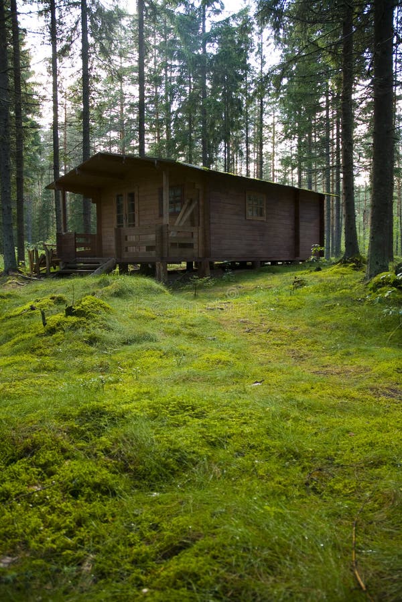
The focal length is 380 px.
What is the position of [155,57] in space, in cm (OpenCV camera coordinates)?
(-341, -1836, 2842)

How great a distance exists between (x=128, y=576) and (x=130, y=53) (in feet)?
104

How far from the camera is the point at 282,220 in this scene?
60.7 ft

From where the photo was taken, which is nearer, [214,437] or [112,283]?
[214,437]

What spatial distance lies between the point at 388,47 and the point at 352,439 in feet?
29.7

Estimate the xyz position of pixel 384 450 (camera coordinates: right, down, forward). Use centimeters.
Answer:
(128, 104, 263)

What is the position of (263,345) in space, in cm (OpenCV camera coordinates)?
(98, 70, 589)

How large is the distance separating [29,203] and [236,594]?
180 feet

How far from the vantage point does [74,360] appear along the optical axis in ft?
15.5

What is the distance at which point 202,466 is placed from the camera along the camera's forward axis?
7.75 ft

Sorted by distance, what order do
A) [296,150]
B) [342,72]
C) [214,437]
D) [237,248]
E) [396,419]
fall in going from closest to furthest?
[214,437] < [396,419] < [342,72] < [237,248] < [296,150]

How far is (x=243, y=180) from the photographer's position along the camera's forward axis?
16094mm

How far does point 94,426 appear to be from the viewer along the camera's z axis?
2785mm

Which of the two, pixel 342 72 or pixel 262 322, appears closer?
pixel 262 322

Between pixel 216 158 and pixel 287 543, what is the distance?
27098mm

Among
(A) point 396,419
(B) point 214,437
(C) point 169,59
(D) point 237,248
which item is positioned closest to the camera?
(B) point 214,437

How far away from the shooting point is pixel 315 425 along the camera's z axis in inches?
119

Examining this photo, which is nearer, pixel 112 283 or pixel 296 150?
pixel 112 283

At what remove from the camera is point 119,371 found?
4371 mm

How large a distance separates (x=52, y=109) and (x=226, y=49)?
10992mm

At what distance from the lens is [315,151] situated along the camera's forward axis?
28.2 metres

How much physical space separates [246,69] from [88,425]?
1043 inches

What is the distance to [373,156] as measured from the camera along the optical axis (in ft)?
27.3
